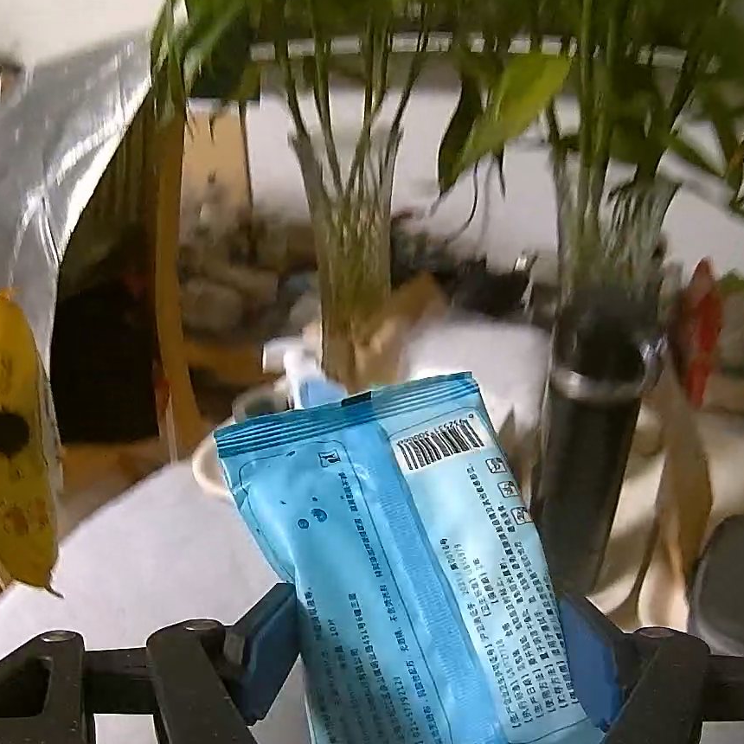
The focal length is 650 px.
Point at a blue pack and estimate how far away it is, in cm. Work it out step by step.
Position in the image: (383, 502)
Opposite edges: (301, 638), (544, 560)
Apparent size = √((544 - 301)² + (638 - 560)²) = 255 px
Physical size ≈ 5.1 cm
Depth = focal length · physical size / apparent size = 650 · 5.1 / 255 = 13.0 cm
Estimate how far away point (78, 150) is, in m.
0.636
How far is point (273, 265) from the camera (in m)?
1.157
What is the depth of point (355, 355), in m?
0.607
